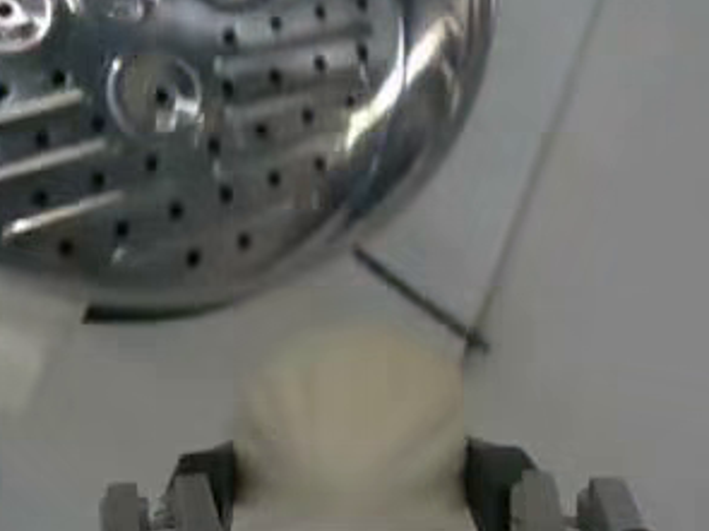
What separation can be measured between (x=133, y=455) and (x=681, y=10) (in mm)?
578

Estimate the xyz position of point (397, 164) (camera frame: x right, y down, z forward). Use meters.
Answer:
(0.017, -0.041, 0.329)

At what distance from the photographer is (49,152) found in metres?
0.329

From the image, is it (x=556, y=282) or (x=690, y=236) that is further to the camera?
(x=690, y=236)

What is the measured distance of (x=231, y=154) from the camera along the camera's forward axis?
1.193 ft

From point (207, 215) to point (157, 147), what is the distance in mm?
37

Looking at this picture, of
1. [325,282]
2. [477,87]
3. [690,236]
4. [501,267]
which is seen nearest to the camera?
[477,87]

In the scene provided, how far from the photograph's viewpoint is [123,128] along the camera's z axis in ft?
1.129

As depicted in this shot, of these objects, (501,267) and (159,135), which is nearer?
(159,135)

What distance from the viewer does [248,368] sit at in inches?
19.56

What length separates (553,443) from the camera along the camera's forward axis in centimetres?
58.1

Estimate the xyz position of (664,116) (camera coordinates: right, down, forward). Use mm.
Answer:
(256, -123, 671)

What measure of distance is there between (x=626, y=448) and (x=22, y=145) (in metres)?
0.483

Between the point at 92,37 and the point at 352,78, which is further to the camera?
the point at 352,78

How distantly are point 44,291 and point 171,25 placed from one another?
15.1cm

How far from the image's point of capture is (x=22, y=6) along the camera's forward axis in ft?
1.085

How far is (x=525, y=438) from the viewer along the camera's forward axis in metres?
0.572

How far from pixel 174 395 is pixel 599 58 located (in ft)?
1.405

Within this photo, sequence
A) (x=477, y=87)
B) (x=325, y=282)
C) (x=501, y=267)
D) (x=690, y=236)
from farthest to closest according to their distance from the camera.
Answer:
(x=690, y=236)
(x=501, y=267)
(x=325, y=282)
(x=477, y=87)

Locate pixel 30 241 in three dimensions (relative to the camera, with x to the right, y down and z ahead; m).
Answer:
(-0.135, -0.010, 0.321)

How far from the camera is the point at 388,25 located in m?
0.387

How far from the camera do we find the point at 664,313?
2.107 feet

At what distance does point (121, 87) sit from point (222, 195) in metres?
0.065
